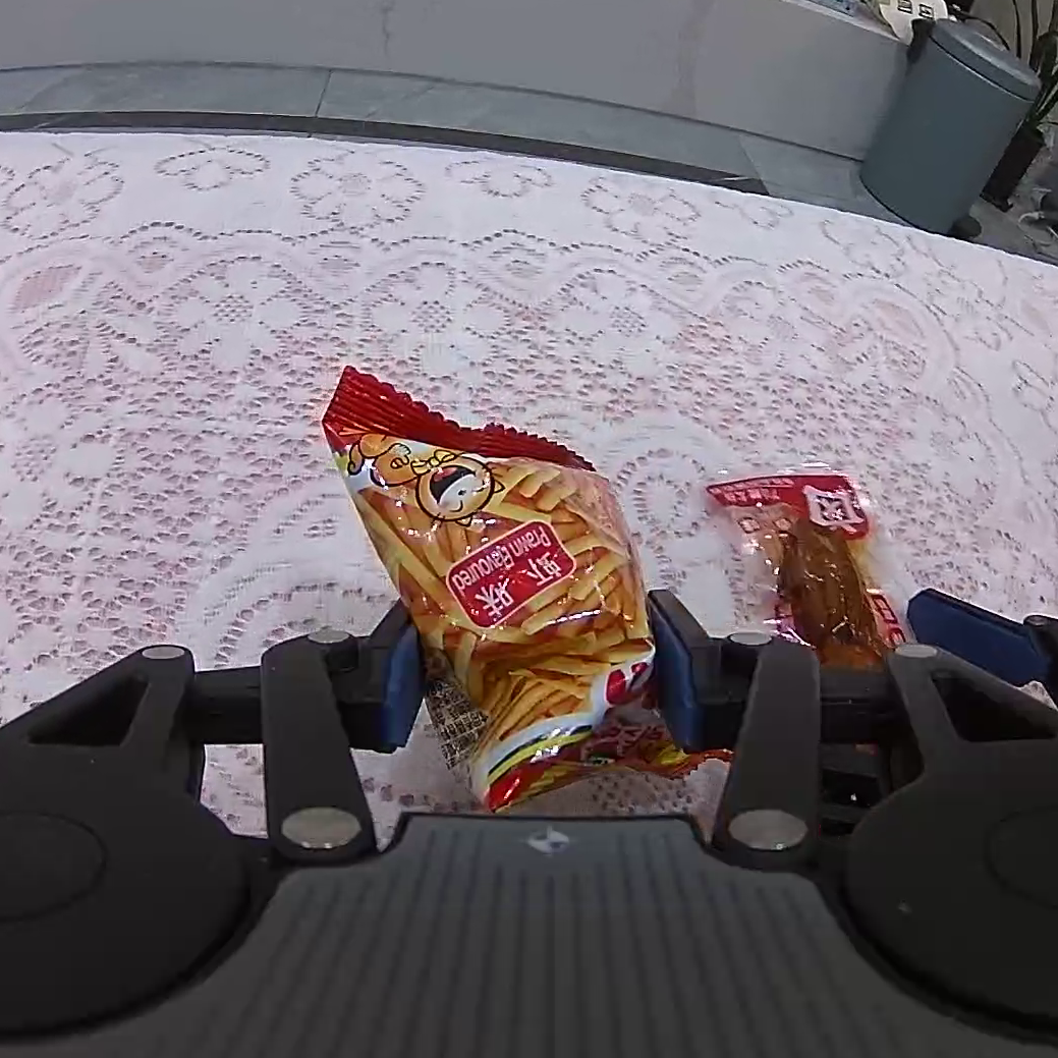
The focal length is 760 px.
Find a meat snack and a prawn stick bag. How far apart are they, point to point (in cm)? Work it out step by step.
Meat snack: pixel (819, 572), depth ≈ 22.8 cm
Prawn stick bag: pixel (524, 561), depth ≈ 12.7 cm
Difference in the image plane ≈ 9.3 cm
Depth difference = 22.8 - 12.7 = 10.1 cm
Straight-line distance = √(difference in the image plane² + depth difference²) = √(9.3² + 10.1²) = 13.7 cm
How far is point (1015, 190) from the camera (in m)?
1.570
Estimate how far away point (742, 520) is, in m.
0.247
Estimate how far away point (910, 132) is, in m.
1.274
